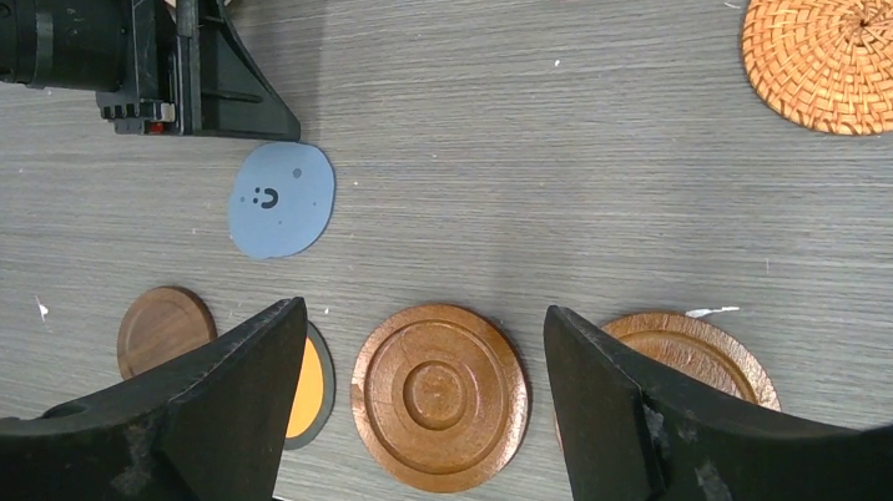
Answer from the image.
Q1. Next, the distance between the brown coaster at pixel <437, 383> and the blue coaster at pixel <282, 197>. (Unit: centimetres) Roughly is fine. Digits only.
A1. 17

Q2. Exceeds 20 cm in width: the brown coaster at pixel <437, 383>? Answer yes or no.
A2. no

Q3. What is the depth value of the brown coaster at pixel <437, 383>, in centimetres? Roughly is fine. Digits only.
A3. 32

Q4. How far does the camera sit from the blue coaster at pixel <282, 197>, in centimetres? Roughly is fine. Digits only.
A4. 37

